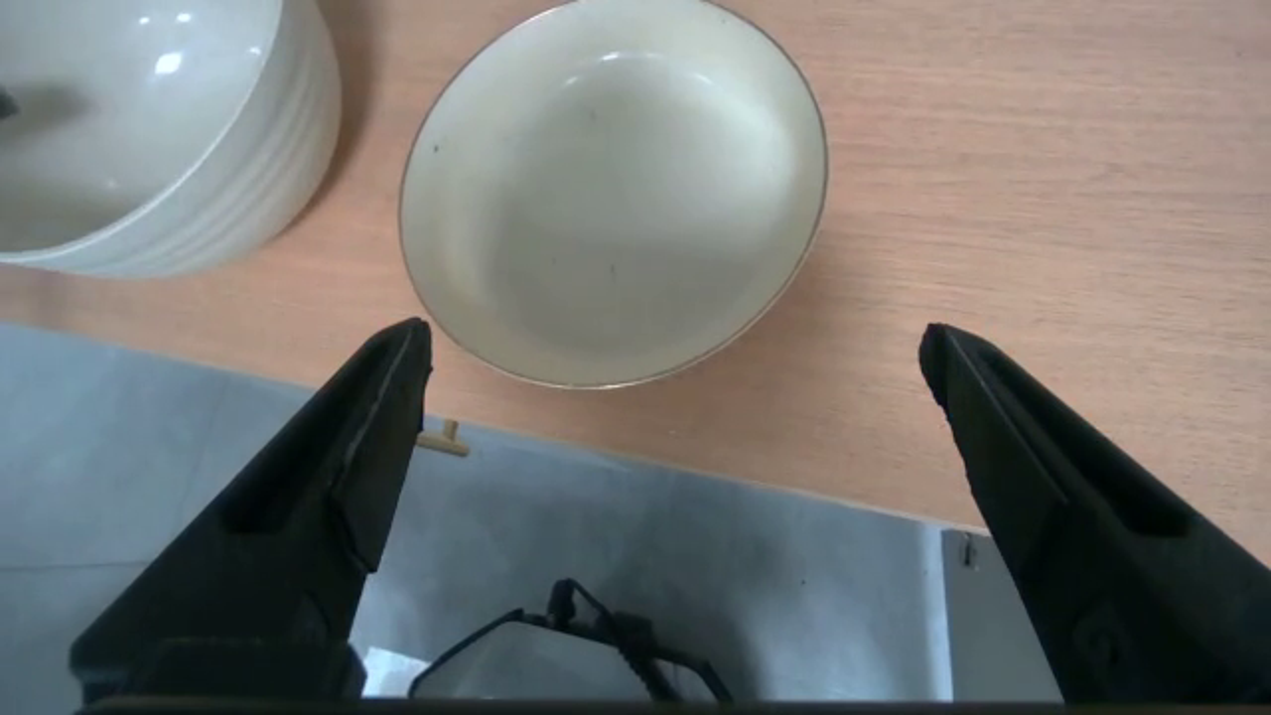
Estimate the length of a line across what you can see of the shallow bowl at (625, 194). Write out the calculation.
Real span ≈ 14.6 cm
Edges: (400, 194), (825, 194)
Span in pixels = 825 - 400 = 425 px
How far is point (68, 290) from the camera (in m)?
0.287
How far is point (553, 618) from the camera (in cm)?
80.1
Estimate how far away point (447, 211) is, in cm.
24.2
